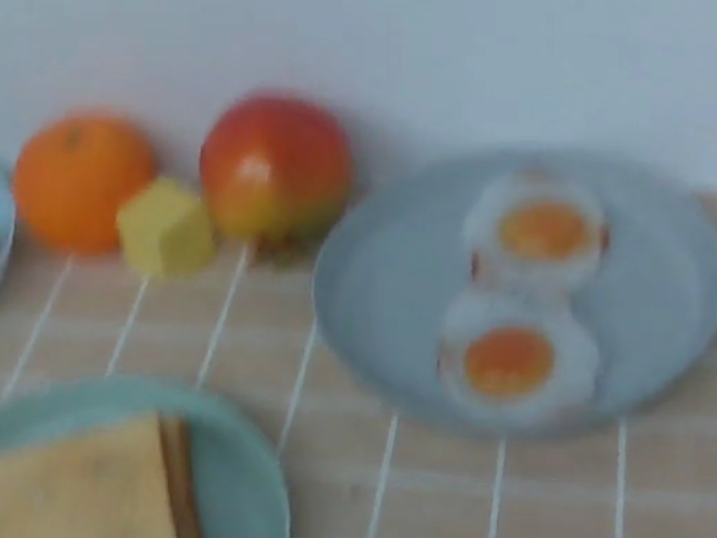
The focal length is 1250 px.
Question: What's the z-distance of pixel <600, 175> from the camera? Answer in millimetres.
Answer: Approximately 655 millimetres.

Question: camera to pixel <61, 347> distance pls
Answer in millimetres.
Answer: Approximately 625 millimetres.

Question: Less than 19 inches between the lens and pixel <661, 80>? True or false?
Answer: False.

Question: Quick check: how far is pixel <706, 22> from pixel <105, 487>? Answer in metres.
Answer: Approximately 0.343 metres.

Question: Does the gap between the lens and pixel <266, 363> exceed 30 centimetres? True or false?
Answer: True.

